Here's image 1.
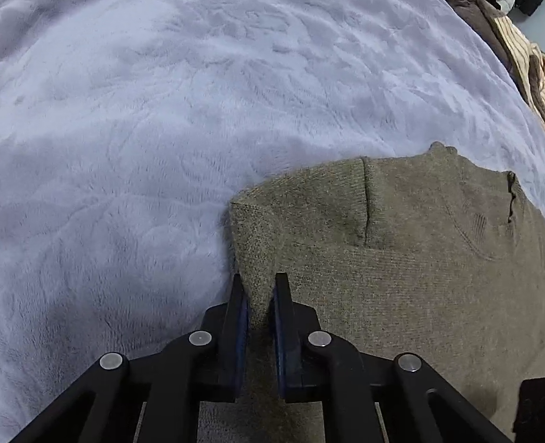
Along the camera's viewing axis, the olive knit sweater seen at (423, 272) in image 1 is 171 mm out.
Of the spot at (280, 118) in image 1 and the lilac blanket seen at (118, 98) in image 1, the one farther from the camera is the spot at (280, 118) in image 1.
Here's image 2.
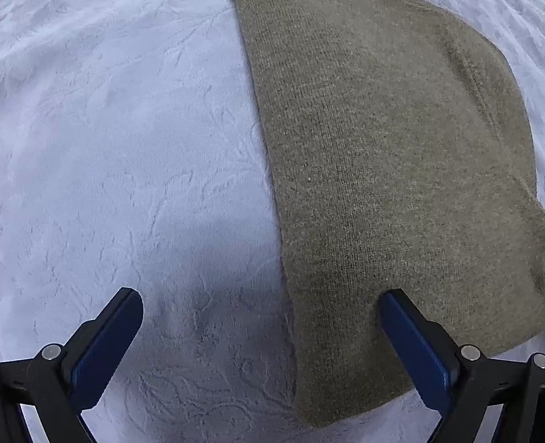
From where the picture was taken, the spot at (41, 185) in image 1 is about 103 mm away.
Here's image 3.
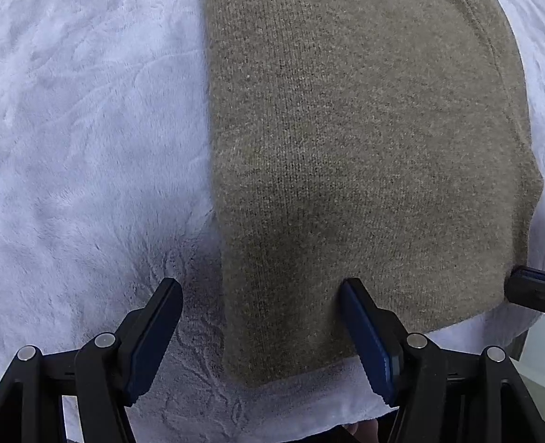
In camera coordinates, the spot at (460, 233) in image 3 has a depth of 138 mm.
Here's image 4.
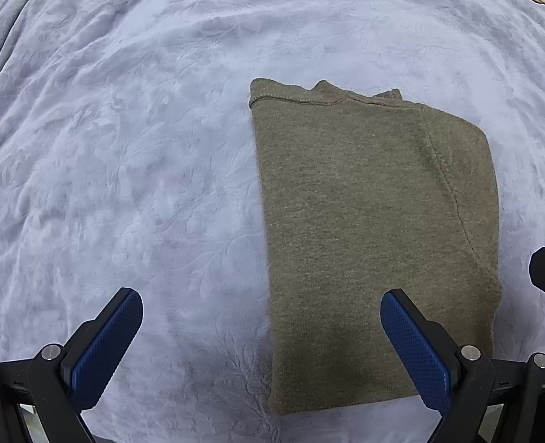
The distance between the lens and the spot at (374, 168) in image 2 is 137 mm.
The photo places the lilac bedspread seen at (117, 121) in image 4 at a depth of 330 mm.
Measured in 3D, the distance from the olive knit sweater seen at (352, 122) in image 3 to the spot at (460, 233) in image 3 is 92 mm.
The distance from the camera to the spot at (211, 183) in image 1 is 137 mm.
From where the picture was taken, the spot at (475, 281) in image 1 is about 190 mm away.
